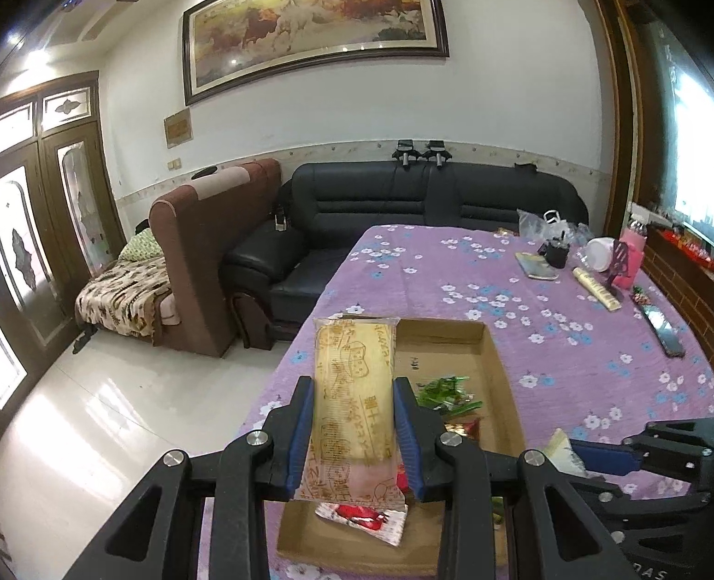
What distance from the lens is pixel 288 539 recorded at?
0.504 feet

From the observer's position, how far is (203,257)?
3.841 feet

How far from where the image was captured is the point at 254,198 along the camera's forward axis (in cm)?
149.5

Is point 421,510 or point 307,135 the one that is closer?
point 421,510

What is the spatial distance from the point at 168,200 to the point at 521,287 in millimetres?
1244

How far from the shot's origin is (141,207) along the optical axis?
212.9 centimetres

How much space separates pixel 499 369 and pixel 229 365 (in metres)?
1.433

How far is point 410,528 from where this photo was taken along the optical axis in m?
0.173

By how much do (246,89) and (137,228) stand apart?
1.614m

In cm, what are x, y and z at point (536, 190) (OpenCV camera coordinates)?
(103.2, -59.4, 132.4)

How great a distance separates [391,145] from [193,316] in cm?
148.7

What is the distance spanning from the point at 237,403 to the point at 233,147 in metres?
1.730

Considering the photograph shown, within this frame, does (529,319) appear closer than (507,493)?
No

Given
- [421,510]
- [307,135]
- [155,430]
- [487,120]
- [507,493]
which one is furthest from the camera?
[307,135]

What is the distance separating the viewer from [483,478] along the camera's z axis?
0.186 ft

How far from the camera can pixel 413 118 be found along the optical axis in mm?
1473

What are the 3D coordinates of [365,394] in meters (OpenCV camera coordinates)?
(0.004, 0.044, 0.115)

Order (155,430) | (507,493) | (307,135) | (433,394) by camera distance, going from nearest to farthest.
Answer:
1. (507,493)
2. (433,394)
3. (155,430)
4. (307,135)

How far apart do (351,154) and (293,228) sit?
609mm

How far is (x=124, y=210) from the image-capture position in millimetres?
2180

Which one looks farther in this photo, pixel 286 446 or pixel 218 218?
pixel 218 218

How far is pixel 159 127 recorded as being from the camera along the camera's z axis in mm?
1702

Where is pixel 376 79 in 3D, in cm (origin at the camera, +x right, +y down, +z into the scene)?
(12.5, -130.0, 137.9)
